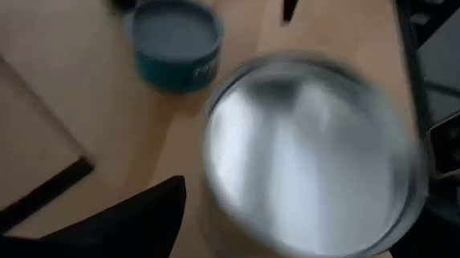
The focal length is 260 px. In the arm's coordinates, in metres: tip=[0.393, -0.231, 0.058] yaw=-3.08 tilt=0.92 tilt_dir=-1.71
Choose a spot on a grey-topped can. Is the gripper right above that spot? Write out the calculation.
Grey-topped can: pixel (177, 27)
Spot straight below the gripper: (282, 191)
Offset right in the image ≈ -0.065 m
Offset up in the image ≈ 0.136 m
Image right, in the arm's axes = (cos(yaw), sin(yaw)) = (cos(-3.08), sin(-3.08)) = (-0.998, -0.062)
Image up, in the arm's axes = (-sin(yaw), cos(yaw)) = (0.062, -0.998)
Move = offset right · image right + offset up · image up = -0.065 · (-0.998, -0.062) + 0.136 · (0.062, -0.998) = (0.073, -0.132) m
Goal = tip + move = (0.393, -0.231) + (0.073, -0.132) = (0.466, -0.363) m
Distance to move = √(0.073² + (-0.132)²) = 0.151 m
Lined up (within 0.02 m)? 0.151 ≥ 0.02, so no
